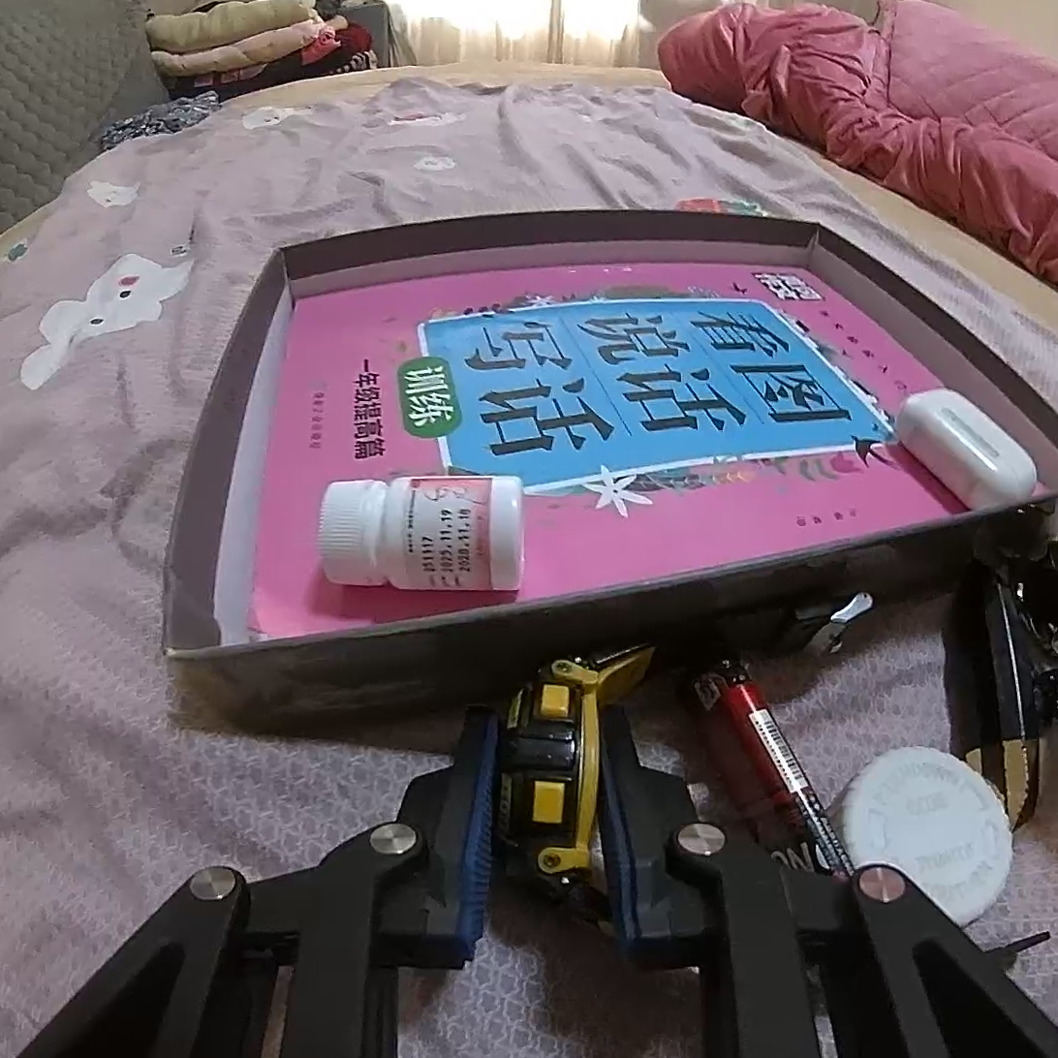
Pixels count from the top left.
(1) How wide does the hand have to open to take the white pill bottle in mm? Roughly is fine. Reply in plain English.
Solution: Width-wise, the white pill bottle comes in at 25 mm.
